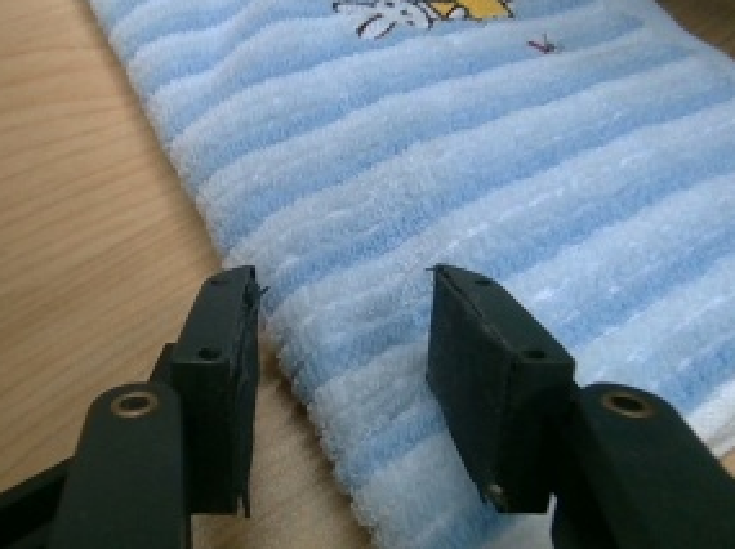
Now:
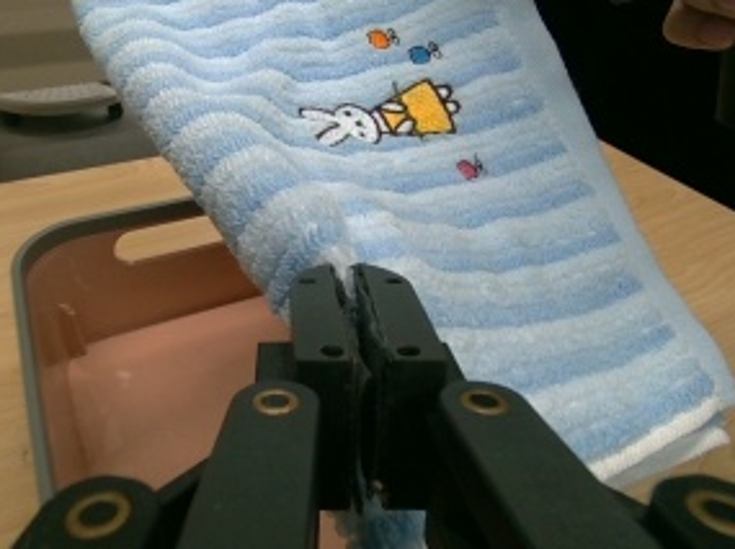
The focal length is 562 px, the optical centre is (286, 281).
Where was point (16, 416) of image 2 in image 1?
out of view
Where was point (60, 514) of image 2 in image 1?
on the gripper
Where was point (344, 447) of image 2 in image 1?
on the gripper
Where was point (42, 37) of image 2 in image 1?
out of view
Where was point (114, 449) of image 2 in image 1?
out of view
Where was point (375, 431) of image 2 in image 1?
on the gripper
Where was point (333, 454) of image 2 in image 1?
on the gripper
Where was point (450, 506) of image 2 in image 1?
on the gripper
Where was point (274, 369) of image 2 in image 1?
on the gripper
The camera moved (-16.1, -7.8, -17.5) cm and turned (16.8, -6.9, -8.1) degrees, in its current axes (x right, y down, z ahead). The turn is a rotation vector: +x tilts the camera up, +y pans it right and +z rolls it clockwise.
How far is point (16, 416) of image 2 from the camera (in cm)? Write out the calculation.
Match in image 1: out of view, so can't triangulate
Depth by eye ≈ 32.0 cm
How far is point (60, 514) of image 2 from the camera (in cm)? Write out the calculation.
Match in image 1: it moves with the camera, so can't triangulate
Depth by eye ≈ 5.5 cm
